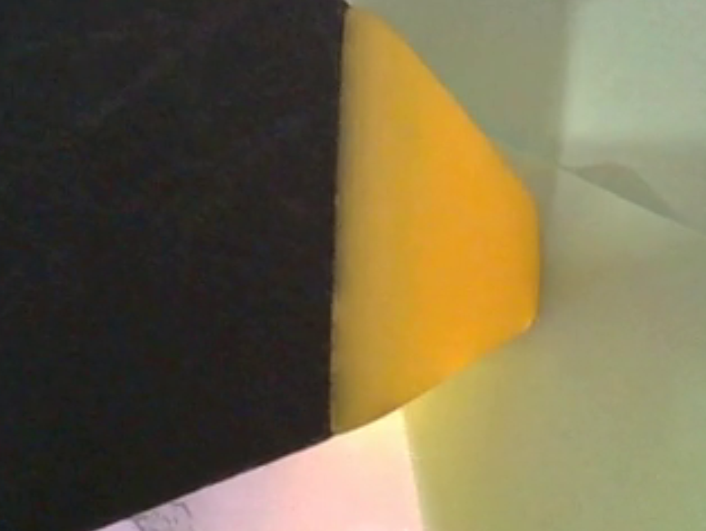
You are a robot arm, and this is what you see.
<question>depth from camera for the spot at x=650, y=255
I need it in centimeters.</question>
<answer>Around 10 centimeters.</answer>
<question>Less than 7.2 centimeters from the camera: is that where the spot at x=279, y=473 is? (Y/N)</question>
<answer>N</answer>
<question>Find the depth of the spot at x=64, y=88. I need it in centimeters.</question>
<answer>It's about 6 centimeters away.</answer>
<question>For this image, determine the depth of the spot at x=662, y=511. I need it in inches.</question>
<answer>Its depth is about 4 inches.</answer>
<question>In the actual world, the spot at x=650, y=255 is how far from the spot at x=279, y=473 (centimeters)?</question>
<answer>It's about 6 centimeters.</answer>
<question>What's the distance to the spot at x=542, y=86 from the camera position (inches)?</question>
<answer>Its depth is about 4 inches.</answer>
